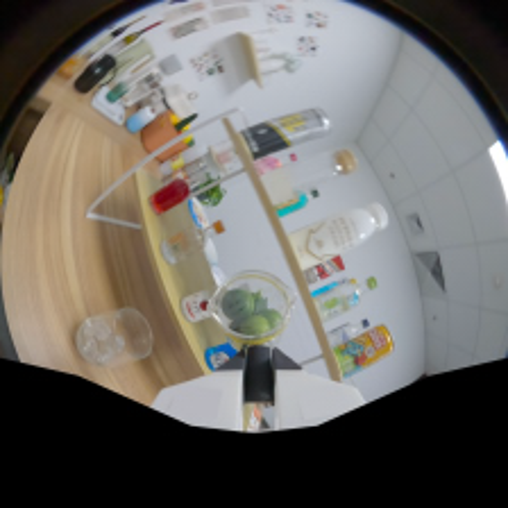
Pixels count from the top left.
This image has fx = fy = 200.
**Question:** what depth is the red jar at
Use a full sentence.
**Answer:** The red jar appears at a camera distance of 27.4 centimeters.

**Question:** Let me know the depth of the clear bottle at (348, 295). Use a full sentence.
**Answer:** The distance between the lens and the clear bottle at (348, 295) is 23.3 centimeters.

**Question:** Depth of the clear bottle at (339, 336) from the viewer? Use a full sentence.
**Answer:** Relative to the camera, the clear bottle at (339, 336) sits at a depth of 32.1 centimeters.

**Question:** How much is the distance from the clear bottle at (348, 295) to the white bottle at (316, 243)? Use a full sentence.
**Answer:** Going straight from the clear bottle at (348, 295) to the white bottle at (316, 243) covers 8.1 centimeters.

